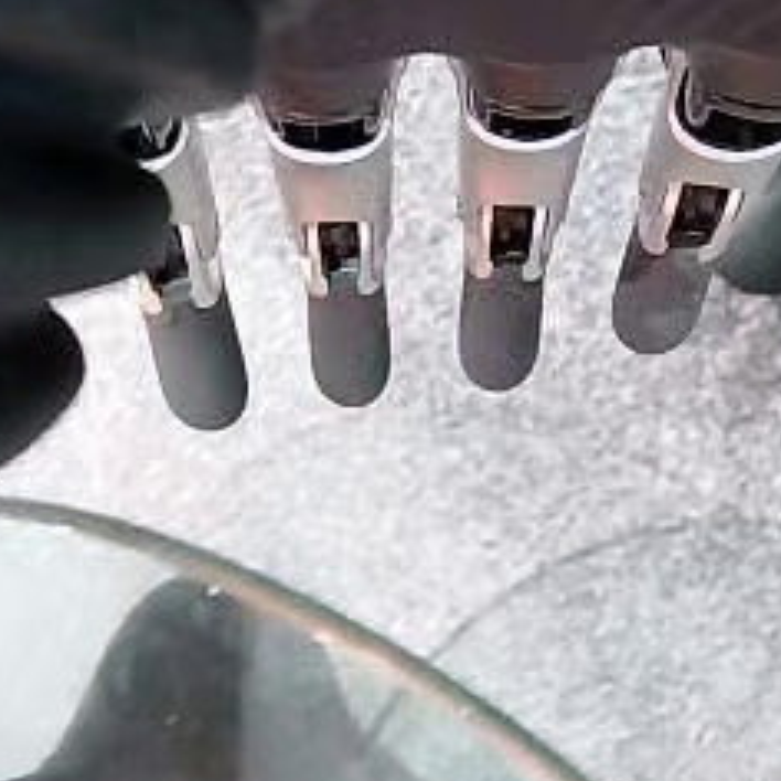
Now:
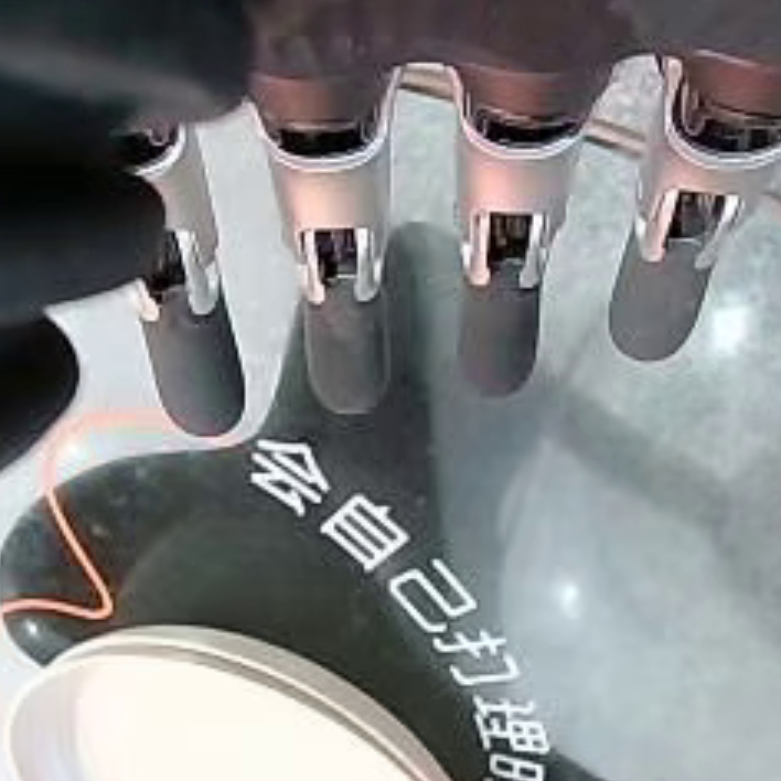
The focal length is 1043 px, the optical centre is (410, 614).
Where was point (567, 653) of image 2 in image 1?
out of view
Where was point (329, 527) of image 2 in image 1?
out of view
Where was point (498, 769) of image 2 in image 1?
out of view
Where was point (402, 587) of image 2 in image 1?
out of view
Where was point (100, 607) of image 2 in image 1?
out of view
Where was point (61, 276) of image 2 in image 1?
on the gripper
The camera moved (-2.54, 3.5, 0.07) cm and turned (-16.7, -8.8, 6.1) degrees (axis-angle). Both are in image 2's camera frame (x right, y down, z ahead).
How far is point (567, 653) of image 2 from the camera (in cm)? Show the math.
In image 1: out of view, so can't triangulate
Depth ~ 33.0 cm
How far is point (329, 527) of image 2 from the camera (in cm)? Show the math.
In image 1: out of view, so can't triangulate
Depth ~ 32.8 cm
